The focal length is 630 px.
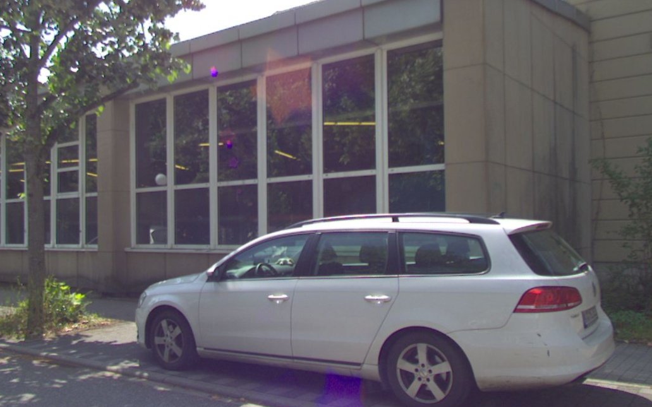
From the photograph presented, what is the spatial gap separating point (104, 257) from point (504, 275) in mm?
9882

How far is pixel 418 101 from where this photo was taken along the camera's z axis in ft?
39.2

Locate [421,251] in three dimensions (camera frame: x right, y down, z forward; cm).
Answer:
(74, 37, 511)

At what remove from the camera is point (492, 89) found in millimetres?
8607

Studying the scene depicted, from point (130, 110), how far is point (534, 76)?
25.4 ft

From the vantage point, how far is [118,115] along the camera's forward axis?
12.7 meters

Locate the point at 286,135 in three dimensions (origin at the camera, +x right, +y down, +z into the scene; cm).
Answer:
(-201, -323, 3125)

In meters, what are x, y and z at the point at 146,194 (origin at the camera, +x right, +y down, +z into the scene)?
(-3.81, -0.19, 13.03)

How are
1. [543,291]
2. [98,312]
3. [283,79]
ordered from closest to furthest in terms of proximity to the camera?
[543,291], [98,312], [283,79]

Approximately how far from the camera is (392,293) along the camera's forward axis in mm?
4951

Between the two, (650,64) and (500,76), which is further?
(650,64)

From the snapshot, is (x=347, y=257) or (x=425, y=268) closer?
(x=425, y=268)

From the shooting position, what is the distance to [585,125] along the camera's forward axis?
12986 mm

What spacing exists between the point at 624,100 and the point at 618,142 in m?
0.80

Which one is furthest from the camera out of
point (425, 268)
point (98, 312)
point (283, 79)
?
point (283, 79)

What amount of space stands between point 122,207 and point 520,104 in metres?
7.80

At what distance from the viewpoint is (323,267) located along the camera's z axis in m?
5.42

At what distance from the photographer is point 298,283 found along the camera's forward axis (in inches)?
214

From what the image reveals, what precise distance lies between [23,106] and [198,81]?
12.0 ft

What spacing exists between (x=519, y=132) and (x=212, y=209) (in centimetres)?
537

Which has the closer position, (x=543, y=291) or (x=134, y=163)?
(x=543, y=291)

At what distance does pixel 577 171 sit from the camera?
40.6 ft

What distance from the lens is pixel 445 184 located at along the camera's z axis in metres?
10.4
